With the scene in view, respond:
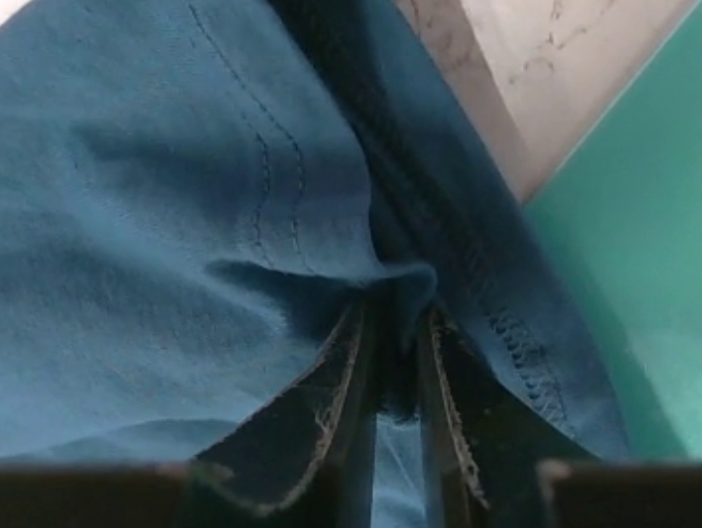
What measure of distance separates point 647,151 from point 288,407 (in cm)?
7.1

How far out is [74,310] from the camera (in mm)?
161

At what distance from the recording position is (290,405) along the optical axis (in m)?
0.098

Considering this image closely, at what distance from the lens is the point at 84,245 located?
157 millimetres

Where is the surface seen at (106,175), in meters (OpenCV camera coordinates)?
(-0.045, -0.016, 0.145)

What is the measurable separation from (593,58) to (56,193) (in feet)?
0.339

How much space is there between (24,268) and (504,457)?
117mm

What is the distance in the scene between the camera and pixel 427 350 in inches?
4.85

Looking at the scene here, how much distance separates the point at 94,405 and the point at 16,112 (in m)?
0.062

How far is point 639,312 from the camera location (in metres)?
0.136

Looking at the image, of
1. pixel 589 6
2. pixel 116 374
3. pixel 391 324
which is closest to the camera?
pixel 589 6

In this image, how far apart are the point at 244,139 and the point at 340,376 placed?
4.8cm

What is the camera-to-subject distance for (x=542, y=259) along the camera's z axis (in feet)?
0.438

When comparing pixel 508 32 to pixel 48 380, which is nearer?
pixel 508 32

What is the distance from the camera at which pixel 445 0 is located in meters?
0.125

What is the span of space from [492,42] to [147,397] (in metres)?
0.099

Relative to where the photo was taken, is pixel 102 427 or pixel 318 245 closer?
pixel 318 245

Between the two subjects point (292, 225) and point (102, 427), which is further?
point (102, 427)

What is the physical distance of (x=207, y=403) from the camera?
162mm

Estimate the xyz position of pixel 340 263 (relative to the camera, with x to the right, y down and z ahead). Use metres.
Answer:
(-0.002, 0.000, 0.131)

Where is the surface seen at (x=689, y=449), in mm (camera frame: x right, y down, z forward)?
(64, 35, 145)

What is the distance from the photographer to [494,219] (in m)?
0.131

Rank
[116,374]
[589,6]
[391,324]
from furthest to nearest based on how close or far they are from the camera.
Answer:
[116,374]
[391,324]
[589,6]
